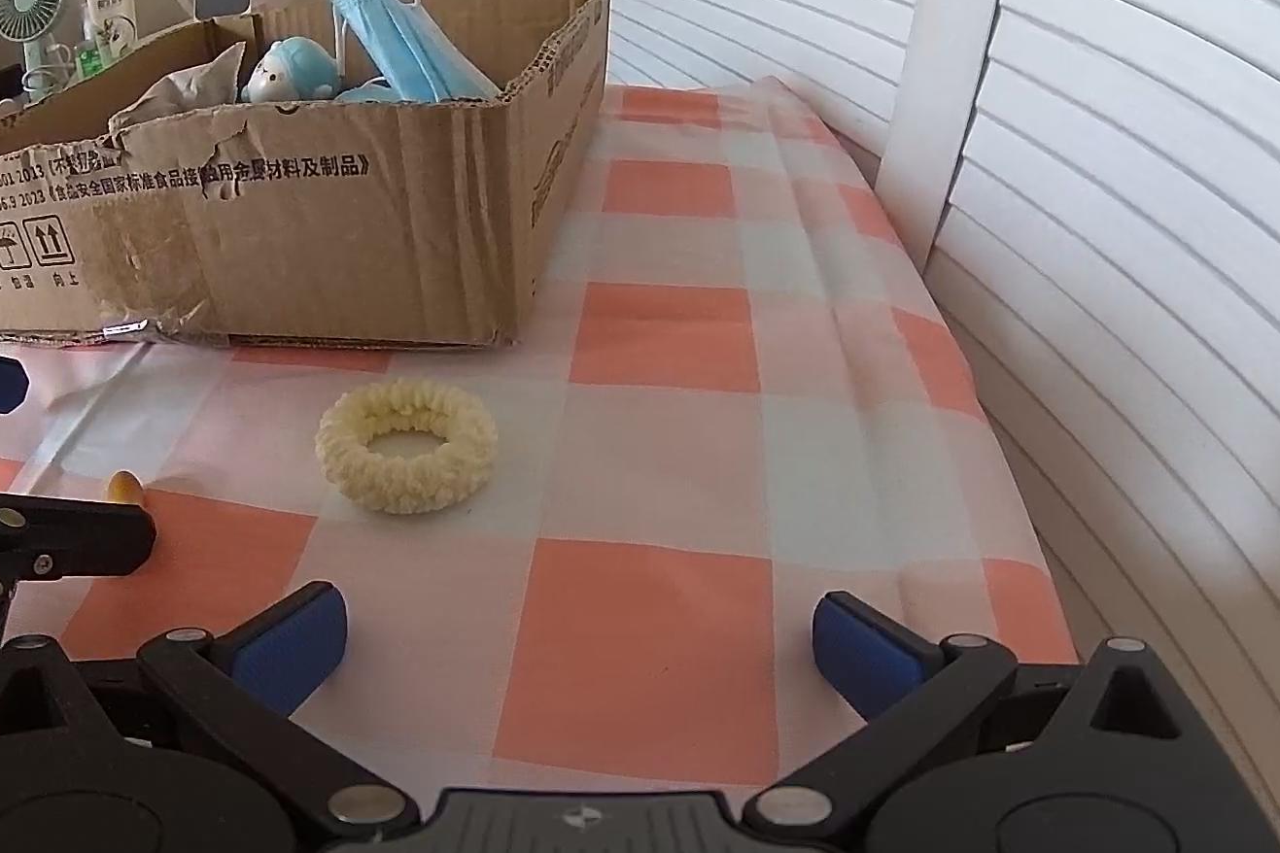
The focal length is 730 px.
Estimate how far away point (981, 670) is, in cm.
8.1
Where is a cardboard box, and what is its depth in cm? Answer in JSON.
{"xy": [274, 223], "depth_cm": 18.5}
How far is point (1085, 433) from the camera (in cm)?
25.2
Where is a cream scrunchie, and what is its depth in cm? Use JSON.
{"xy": [409, 487], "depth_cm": 16.8}
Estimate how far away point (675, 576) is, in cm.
16.0
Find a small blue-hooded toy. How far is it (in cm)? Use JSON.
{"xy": [295, 70], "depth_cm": 31.6}
